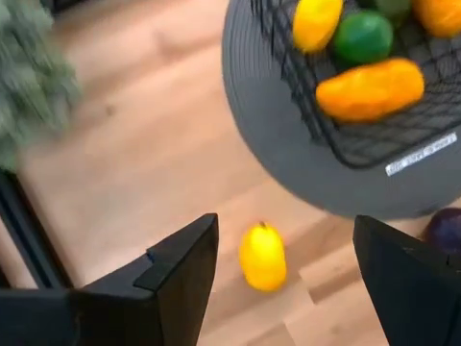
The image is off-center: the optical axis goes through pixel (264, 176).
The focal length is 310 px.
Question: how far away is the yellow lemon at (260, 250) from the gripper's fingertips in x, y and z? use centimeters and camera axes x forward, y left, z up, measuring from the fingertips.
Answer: (19.6, 1.4, -5.4)

